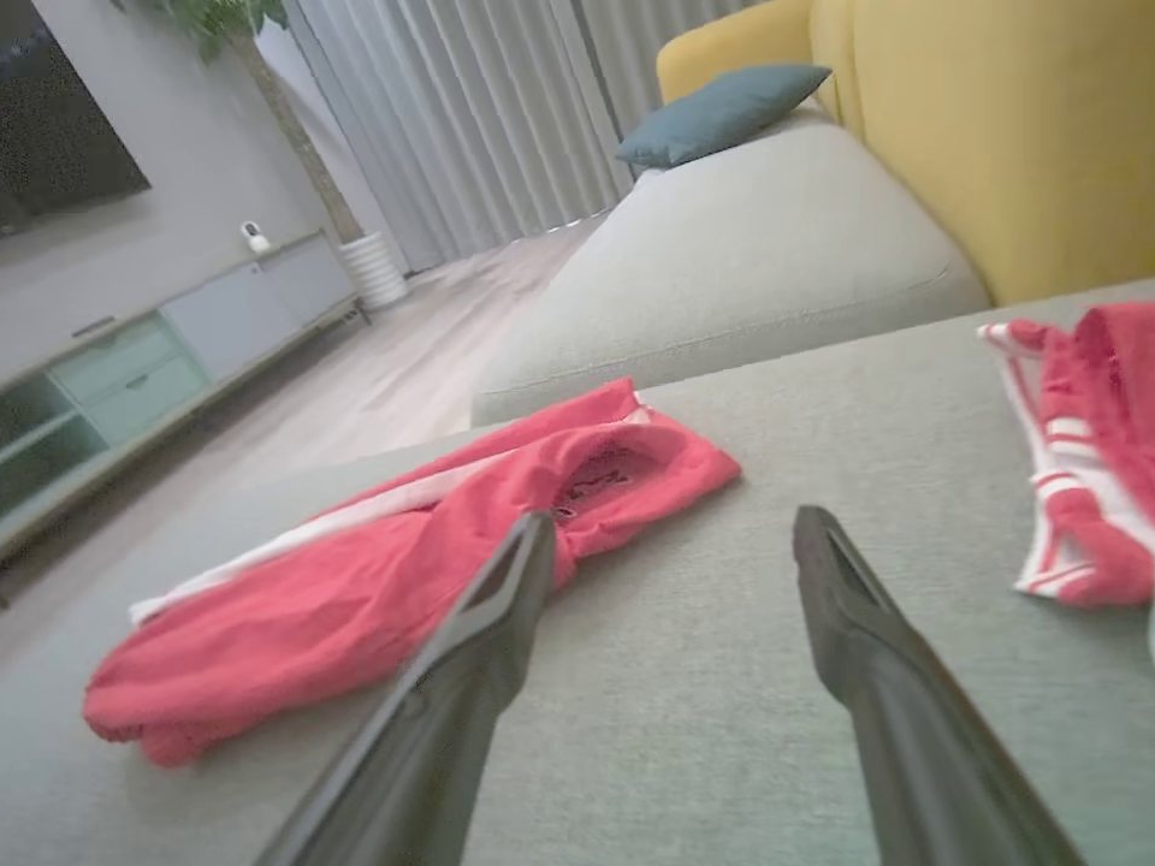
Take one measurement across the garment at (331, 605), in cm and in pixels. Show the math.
Real size ~ 27.9 cm
Edges: (90, 728), (684, 427)
Apparent size = sqrt((684 - 90)**2 + (728 - 427)**2) = 666 px
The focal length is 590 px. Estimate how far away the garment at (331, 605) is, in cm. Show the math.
Depth = focal length * real size / apparent size = 590 * 27.9 / 666 = 24.7 cm
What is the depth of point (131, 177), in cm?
222.1
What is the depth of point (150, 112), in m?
2.380
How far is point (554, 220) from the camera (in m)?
3.670
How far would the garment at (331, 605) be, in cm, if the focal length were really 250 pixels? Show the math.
Depth = focal length * real size / apparent size = 250 * 27.9 / 666 = 10.5 cm
